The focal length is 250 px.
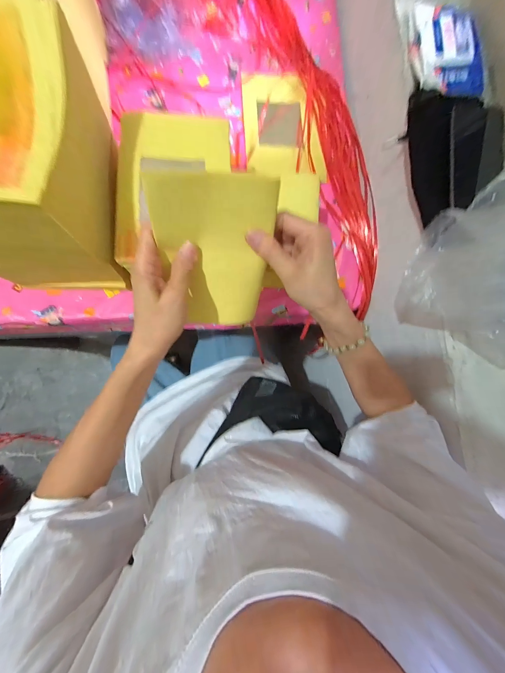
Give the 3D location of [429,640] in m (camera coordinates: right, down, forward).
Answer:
(0.108, 0.185, 0.151)

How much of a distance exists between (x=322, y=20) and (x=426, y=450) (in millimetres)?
851

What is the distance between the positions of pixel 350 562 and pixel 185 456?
31.1 centimetres

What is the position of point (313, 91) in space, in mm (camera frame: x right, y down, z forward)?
(121, -485, 489)

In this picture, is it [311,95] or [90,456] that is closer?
[90,456]

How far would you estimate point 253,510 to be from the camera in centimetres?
24.9

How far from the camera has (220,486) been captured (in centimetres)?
28.3

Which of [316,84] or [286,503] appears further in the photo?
[316,84]

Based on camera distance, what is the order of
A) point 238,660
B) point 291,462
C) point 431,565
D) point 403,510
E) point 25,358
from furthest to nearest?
1. point 25,358
2. point 291,462
3. point 403,510
4. point 431,565
5. point 238,660

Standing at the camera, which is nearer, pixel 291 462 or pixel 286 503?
pixel 286 503

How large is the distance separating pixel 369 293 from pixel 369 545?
0.390m

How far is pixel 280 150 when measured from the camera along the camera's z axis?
0.480 m

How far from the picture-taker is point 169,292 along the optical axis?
0.753ft

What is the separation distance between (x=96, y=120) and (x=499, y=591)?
2.055 ft

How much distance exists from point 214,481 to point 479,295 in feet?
1.171

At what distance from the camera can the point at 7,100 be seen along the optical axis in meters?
0.245

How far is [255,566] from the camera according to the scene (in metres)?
0.183

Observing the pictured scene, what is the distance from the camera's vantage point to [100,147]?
1.160ft

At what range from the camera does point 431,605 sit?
0.167m

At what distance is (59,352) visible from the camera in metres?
1.067

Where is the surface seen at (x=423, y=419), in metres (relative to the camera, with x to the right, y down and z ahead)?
(0.221, 0.107, 0.320)

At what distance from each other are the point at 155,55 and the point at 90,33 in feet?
0.356

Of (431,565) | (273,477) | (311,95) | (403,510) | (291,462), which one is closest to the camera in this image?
(431,565)
